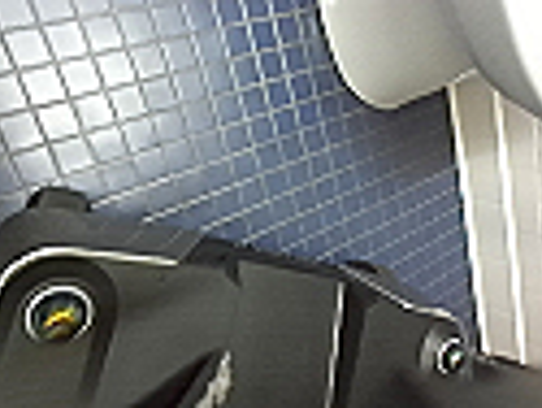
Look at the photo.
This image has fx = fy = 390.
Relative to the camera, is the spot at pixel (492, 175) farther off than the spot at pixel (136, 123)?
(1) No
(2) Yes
(2) Yes
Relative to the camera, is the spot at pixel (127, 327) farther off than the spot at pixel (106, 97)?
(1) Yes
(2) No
(2) No
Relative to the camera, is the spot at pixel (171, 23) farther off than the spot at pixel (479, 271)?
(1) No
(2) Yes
(1) No
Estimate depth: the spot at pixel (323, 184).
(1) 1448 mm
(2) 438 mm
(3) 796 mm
(3) 796 mm
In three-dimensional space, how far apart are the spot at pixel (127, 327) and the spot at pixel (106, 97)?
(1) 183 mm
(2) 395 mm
(2) 395 mm
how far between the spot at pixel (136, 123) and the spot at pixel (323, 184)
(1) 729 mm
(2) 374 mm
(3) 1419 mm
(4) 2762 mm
(2) 374 mm
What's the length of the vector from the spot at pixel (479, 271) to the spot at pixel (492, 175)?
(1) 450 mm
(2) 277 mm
(2) 277 mm
